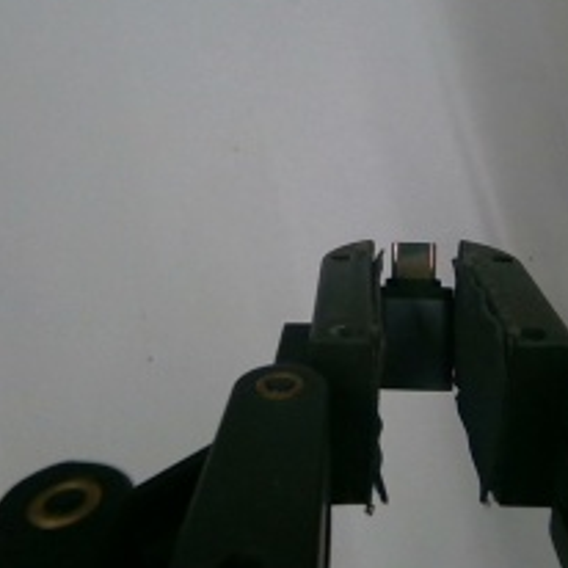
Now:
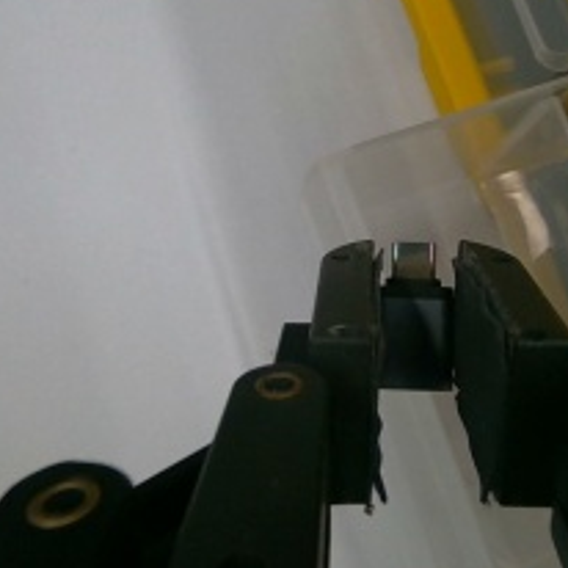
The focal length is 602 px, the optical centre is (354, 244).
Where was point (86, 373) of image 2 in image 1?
[299, 261]
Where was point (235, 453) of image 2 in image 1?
on the gripper
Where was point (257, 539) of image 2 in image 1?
on the gripper
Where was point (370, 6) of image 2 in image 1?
out of view
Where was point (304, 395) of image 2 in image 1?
on the gripper
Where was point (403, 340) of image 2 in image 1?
on the gripper
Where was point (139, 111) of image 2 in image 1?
out of view
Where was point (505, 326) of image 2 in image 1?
on the gripper
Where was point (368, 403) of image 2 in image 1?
on the gripper
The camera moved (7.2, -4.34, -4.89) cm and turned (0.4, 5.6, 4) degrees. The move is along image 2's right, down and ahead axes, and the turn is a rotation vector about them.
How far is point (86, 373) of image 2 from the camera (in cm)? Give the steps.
In image 1: (299, 261)
Lens distortion: small
With the camera's turn undone = (299, 261) rotated by (-0.4, -5.6, -4) degrees = (240, 271)
Disparity in x = 240 - 86 = 154 px
Pixels from centre = 240 - 354 = -114 px
Depth = (focal length * move right - pixels from centre * move ahead) / disparity = (602 * 7.2 - (-114) * (-4.89)) / 154 = (4334.4 - 557.46) / 154 = 3776.94 / 154 = 24.5 cm
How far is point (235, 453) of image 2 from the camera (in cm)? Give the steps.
In image 1: it moves with the camera, so can't triangulate
Estimated depth: about 5.8 cm
